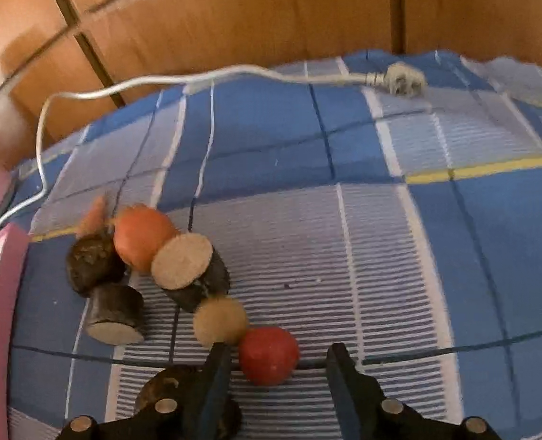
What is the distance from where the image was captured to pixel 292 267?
0.145 m

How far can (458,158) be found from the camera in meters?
0.154

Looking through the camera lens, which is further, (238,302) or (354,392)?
(238,302)

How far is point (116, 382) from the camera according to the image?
122mm

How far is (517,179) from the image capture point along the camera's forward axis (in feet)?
0.429

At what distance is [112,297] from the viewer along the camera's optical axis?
127mm

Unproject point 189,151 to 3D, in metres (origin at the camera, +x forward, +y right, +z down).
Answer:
(0.229, -0.066, -0.057)

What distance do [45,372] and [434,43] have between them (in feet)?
1.648

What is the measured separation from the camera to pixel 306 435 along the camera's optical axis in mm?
92

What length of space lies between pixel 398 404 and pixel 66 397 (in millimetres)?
178

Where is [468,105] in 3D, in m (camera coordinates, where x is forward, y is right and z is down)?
(0.205, 0.174, -0.113)

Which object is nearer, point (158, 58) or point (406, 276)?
point (406, 276)

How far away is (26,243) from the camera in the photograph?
21.1 cm

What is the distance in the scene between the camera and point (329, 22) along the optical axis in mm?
280

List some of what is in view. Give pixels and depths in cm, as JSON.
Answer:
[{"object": "red fruit", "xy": [268, 355], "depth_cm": 9.9}, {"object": "orange fruit", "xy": [141, 237], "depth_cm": 14.2}, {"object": "pale round fruit", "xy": [219, 327], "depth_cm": 11.1}, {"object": "checked cloth", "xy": [426, 273], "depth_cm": 12.5}]

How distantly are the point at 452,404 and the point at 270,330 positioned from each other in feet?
0.277

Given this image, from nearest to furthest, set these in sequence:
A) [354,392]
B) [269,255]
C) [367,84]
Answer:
[354,392] < [269,255] < [367,84]

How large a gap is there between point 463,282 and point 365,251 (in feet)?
0.175
